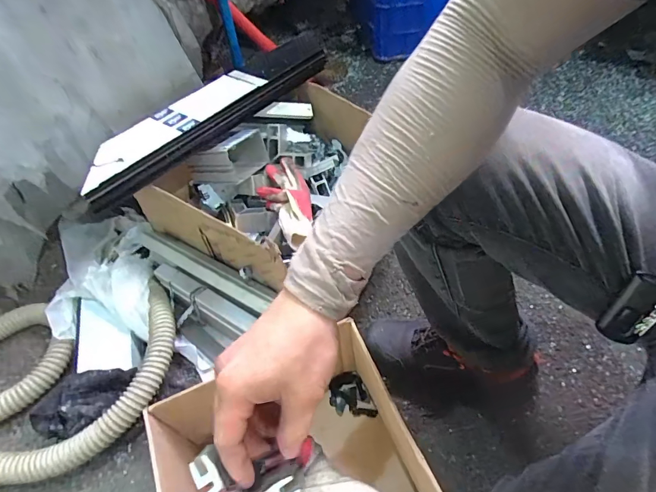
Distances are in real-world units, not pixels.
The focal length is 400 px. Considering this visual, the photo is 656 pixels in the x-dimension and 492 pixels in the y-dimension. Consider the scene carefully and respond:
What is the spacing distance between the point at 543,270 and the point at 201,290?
572 mm

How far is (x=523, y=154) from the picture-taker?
0.353m

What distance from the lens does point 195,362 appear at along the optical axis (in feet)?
2.461

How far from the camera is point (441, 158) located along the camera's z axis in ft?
0.940

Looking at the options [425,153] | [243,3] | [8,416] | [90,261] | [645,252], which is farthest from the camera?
[243,3]

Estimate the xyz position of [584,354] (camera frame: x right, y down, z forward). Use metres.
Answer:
(0.460, 0.195, 0.714)

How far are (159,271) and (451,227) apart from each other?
0.623m

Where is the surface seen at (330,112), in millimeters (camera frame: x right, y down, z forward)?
(5, -341, 1013)

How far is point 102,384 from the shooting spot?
0.687 metres

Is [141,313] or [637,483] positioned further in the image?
[141,313]

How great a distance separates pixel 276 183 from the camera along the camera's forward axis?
0.857 metres

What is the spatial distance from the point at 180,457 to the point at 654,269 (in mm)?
570

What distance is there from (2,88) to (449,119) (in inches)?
27.43

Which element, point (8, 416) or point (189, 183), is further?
point (189, 183)

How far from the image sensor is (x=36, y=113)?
65.7 cm

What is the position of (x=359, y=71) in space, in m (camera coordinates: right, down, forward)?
(0.116, -0.650, 1.483)

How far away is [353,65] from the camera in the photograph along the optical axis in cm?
151.4

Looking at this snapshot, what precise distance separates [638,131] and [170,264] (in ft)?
4.179

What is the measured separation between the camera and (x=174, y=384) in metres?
0.721

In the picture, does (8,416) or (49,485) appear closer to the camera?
(49,485)

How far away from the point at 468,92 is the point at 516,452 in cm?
58.3

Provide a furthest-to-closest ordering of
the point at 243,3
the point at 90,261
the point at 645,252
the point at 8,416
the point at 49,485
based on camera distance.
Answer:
1. the point at 243,3
2. the point at 90,261
3. the point at 8,416
4. the point at 49,485
5. the point at 645,252

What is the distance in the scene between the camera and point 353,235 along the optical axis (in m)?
0.288
